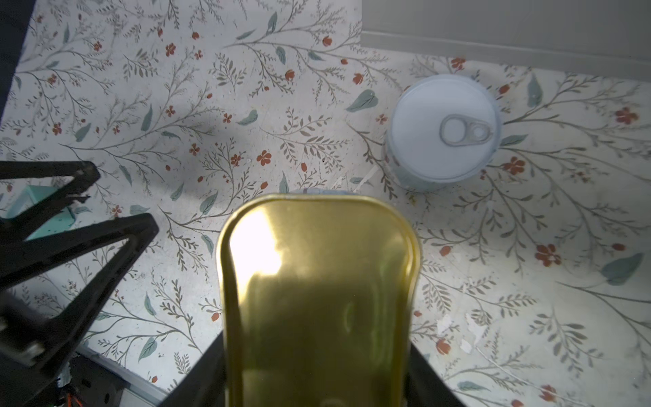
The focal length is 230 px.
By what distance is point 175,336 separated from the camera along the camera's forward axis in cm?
26.3

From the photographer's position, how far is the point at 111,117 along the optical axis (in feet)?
1.023

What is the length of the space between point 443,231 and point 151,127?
36.0 cm

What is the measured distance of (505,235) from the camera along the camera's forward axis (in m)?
0.202

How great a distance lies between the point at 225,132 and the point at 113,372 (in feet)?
1.004

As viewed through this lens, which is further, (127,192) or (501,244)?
(127,192)

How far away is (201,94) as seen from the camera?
0.931 ft

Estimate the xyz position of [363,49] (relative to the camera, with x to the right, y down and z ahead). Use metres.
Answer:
(0.054, -0.149, 0.244)

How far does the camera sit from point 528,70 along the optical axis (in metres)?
0.209

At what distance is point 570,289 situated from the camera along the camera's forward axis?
0.621 ft

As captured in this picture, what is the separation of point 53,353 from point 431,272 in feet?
0.833

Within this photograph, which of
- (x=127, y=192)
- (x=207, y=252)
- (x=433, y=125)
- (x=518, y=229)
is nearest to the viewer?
(x=433, y=125)

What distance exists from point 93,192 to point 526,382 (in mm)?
510

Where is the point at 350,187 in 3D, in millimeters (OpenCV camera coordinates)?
(37, -11, 235)

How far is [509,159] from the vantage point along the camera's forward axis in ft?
0.678

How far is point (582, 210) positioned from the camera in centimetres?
19.2

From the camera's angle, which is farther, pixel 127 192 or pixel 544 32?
pixel 127 192

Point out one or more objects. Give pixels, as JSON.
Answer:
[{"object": "flat oblong tin", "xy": [316, 299]}]
